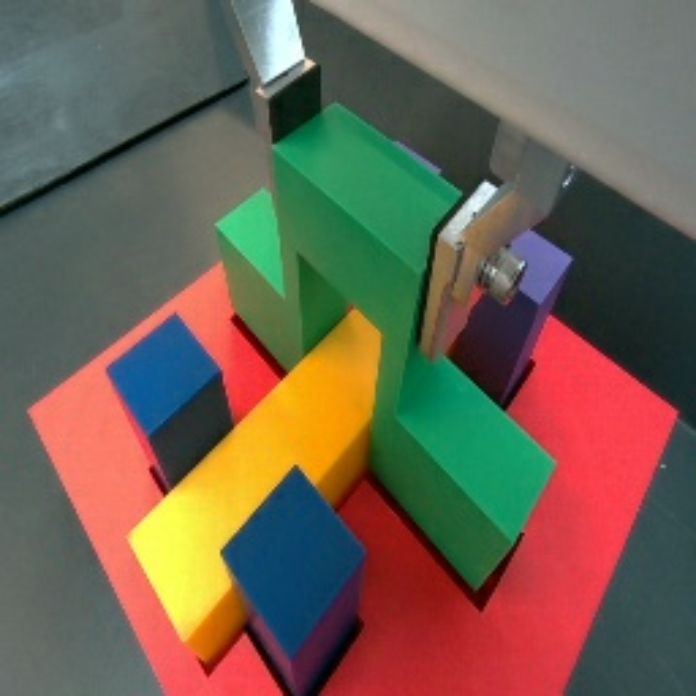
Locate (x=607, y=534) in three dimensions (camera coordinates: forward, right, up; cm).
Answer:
(18.0, 11.5, -6.0)

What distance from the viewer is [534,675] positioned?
15.5cm

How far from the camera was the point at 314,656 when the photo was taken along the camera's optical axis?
0.128 meters

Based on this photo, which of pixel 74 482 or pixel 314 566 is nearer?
pixel 314 566

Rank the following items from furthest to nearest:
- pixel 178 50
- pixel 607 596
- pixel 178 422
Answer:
pixel 178 50 > pixel 607 596 > pixel 178 422

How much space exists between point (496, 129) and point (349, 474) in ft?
0.747

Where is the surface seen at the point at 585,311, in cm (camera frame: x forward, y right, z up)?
(29.4, 17.2, 1.9)

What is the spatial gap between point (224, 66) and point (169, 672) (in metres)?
0.444

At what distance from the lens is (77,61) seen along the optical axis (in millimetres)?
387

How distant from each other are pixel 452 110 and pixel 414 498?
0.800 feet

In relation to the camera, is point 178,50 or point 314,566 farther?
point 178,50

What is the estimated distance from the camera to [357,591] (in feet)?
0.444

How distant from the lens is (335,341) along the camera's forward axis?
0.630 feet

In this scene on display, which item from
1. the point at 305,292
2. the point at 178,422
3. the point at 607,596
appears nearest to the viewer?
the point at 178,422

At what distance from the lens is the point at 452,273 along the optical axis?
0.330 feet

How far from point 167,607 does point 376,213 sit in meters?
0.115

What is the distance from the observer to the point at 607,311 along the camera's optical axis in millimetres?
284

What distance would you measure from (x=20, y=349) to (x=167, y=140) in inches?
8.14

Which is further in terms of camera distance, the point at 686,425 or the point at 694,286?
the point at 686,425

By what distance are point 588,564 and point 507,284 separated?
0.125 m

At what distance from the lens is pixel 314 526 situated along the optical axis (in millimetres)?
123

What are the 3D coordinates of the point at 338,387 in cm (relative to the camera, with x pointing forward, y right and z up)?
(18.1, -0.1, -1.3)

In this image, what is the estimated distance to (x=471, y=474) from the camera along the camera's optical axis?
0.459 ft
